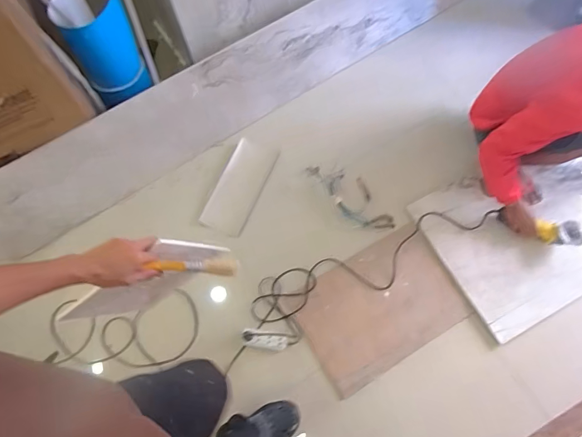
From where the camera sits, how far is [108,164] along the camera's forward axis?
144.9cm

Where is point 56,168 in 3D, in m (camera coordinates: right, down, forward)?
(-0.782, -0.164, 1.370)

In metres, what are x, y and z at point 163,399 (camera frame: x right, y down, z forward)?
(-0.210, 0.299, 0.656)

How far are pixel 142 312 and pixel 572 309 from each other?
1475 mm

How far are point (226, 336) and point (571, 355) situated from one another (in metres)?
1.149

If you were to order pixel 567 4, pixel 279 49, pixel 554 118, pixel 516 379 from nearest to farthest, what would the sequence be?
pixel 554 118 → pixel 516 379 → pixel 279 49 → pixel 567 4

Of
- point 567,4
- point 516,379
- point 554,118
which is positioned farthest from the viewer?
point 567,4

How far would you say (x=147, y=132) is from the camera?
1.446m

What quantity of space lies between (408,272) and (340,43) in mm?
958

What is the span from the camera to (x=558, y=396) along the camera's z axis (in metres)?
1.266

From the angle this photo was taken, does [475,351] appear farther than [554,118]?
Yes

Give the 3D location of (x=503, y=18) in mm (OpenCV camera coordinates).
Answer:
(980, -915, 1903)

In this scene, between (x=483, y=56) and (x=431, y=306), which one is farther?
(x=483, y=56)

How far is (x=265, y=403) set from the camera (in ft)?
4.263

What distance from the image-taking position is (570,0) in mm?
1743

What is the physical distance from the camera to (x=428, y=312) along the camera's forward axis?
4.605 ft

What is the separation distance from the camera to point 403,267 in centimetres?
145.3

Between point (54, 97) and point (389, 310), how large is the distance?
4.030ft

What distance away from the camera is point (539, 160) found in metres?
1.275

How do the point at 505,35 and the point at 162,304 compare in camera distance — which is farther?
the point at 505,35

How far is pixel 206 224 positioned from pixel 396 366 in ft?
2.762

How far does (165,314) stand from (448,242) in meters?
1.048

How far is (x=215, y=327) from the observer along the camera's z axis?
138.3 centimetres
